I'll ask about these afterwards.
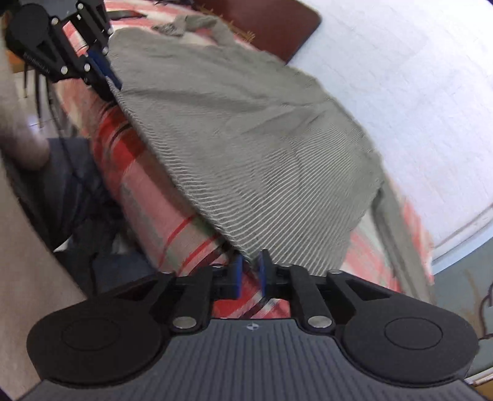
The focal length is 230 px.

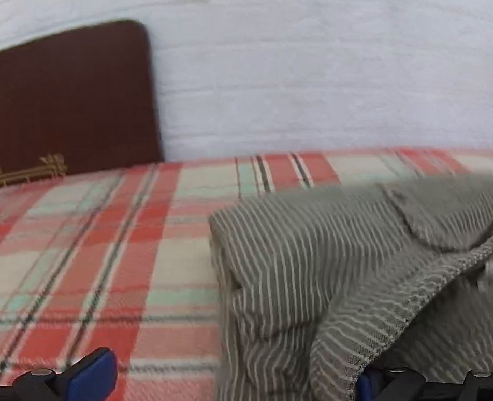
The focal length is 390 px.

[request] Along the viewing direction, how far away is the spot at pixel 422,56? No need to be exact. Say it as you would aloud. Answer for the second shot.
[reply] Fifty-nine centimetres.
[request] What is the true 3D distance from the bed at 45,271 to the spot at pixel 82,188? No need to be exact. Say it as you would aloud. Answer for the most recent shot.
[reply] Twenty-three centimetres.
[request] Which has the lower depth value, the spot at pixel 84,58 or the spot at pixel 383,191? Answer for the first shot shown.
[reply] The spot at pixel 84,58.
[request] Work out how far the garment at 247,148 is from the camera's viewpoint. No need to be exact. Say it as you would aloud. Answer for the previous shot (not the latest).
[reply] Twenty-seven centimetres.
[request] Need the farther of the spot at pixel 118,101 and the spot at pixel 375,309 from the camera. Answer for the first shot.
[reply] The spot at pixel 118,101.
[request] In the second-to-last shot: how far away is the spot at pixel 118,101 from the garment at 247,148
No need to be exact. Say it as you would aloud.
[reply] Sixteen centimetres.
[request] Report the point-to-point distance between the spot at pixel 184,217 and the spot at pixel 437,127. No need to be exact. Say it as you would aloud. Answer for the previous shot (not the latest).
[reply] Sixty-eight centimetres.
